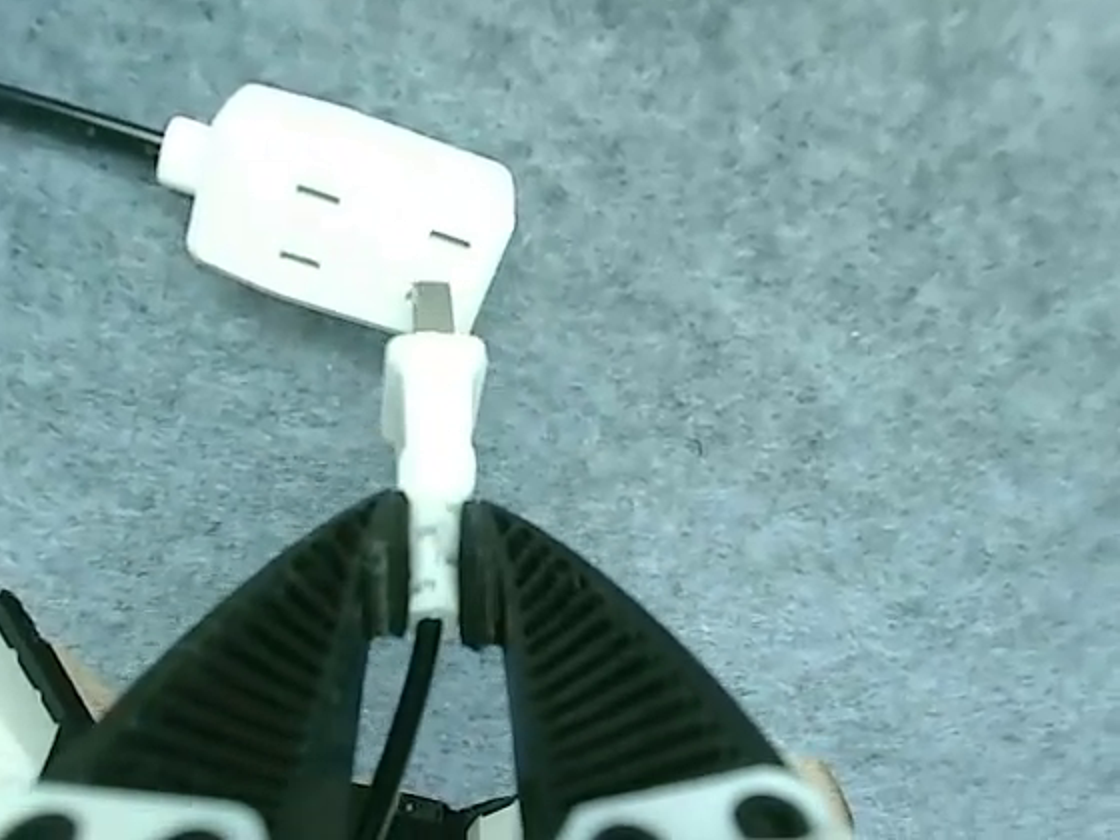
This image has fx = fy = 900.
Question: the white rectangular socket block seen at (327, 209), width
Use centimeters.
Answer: 3.2 centimeters.

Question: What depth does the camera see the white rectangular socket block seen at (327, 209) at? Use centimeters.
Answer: 13.9 centimeters.

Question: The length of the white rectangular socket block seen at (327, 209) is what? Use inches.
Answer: 2.2 inches.

